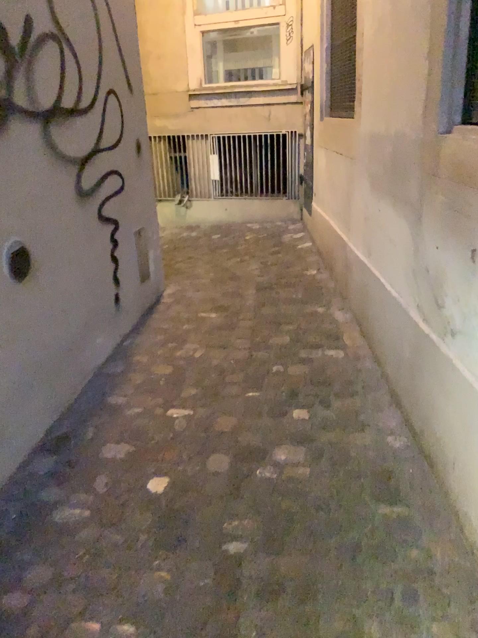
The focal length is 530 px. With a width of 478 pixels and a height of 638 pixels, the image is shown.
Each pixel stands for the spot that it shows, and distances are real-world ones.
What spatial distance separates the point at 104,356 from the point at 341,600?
1.60m

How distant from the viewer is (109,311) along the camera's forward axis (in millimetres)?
2652

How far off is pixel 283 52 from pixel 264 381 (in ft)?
11.1

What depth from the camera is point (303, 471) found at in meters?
1.82

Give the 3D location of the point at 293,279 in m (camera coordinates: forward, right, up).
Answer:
(3.46, 0.37, 0.21)

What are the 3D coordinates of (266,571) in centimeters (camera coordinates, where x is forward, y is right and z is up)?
(147, 8, -72)

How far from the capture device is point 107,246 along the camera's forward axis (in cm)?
261

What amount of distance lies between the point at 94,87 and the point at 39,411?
4.84 ft

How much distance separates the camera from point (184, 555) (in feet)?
5.04

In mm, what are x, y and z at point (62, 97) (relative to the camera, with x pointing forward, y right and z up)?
(2146, -712, 870)

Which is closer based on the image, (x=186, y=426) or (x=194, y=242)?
(x=186, y=426)

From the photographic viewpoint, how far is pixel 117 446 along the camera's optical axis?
1986mm

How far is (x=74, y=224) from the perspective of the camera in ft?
7.41

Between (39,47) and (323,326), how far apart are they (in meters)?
1.78

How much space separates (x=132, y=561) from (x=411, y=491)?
0.89 meters

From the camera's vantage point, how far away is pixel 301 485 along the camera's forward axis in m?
1.75

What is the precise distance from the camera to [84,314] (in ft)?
7.75

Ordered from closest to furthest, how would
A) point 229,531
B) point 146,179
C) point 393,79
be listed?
point 229,531
point 393,79
point 146,179

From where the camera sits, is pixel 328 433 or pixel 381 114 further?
pixel 381 114

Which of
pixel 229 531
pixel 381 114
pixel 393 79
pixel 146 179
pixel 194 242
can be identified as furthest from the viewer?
pixel 194 242

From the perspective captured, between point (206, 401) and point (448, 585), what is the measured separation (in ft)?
3.75

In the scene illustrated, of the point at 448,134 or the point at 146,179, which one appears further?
the point at 146,179

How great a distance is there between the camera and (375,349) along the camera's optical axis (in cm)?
245
